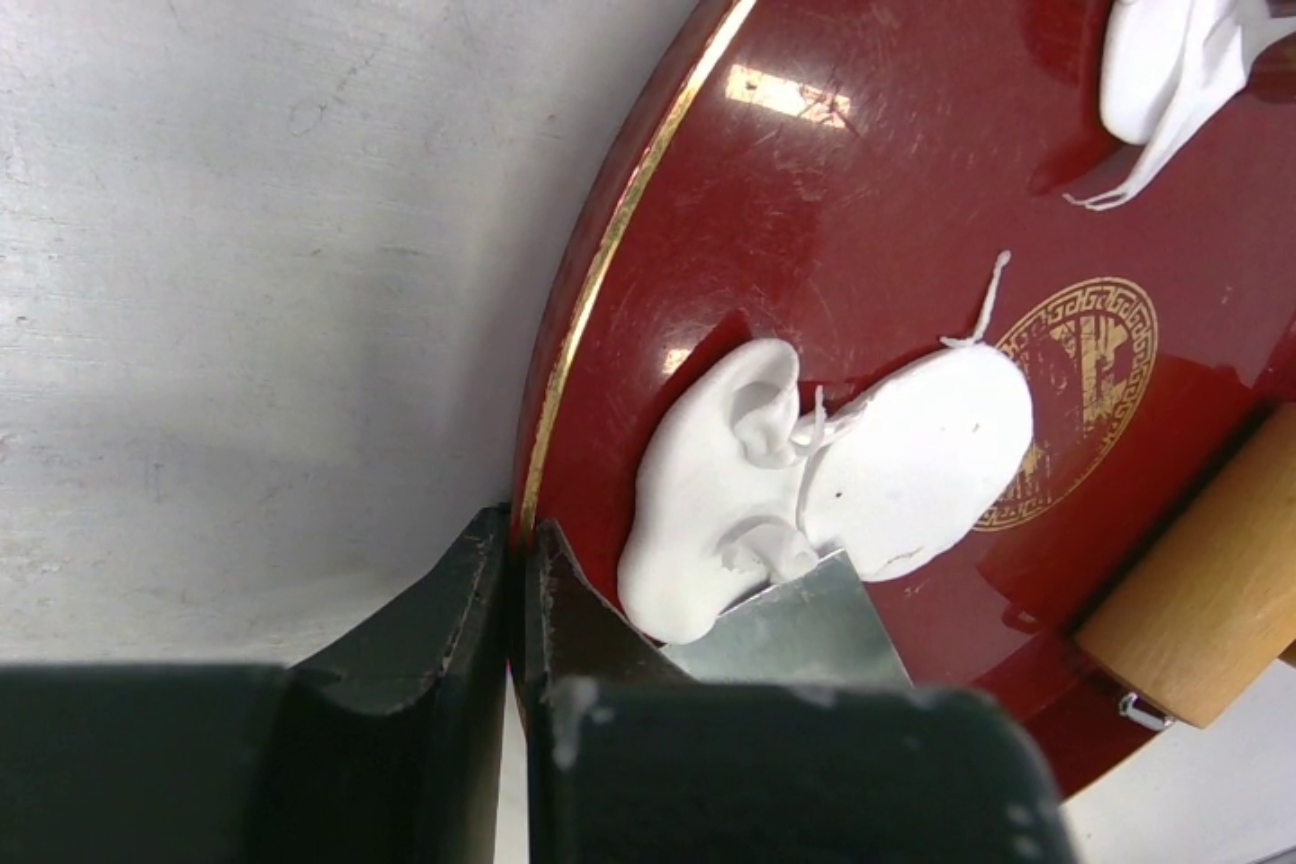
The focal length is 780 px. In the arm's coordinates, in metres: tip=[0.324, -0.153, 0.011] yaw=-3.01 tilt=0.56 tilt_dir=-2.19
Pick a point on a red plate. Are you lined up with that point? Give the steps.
Red plate: pixel (855, 144)
Spot straight below the gripper: (515, 524)
Offset right in the image ≈ 0.062 m
Offset up in the image ≈ 0.067 m
Image right, in the arm's axes = (cos(yaw), sin(yaw)) = (cos(-3.01), sin(-3.01)) = (-0.991, -0.131)
Image up, in the arm's axes = (-sin(yaw), cos(yaw)) = (0.131, -0.991)
Move = offset right × image right + offset up × image up = 0.062 × (-0.991, -0.131) + 0.067 × (0.131, -0.991) = (-0.053, -0.075) m
Target = tip + move = (0.324, -0.153) + (-0.053, -0.075) = (0.271, -0.228) m
Distance to move = √((-0.053)² + (-0.075)²) = 0.092 m
Lined up (within 0.02 m)? 0.092 ≥ 0.02, so no
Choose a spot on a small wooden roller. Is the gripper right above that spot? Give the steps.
Small wooden roller: pixel (1205, 612)
Spot straight below the gripper: (515, 524)
Offset right in the image ≈ 0.212 m
Offset up in the image ≈ -0.070 m
Image right, in the arm's axes = (cos(yaw), sin(yaw)) = (cos(-3.01), sin(-3.01)) = (-0.991, -0.131)
Image up, in the arm's axes = (-sin(yaw), cos(yaw)) = (0.131, -0.991)
Move = offset right × image right + offset up × image up = 0.212 × (-0.991, -0.131) + (-0.070) × (0.131, -0.991) = (-0.219, 0.042) m
Target = tip + move = (0.324, -0.153) + (-0.219, 0.042) = (0.105, -0.111) m
Distance to move = √((-0.219)² + 0.042²) = 0.223 m
Lined up (within 0.02 m)? 0.223 ≥ 0.02, so no
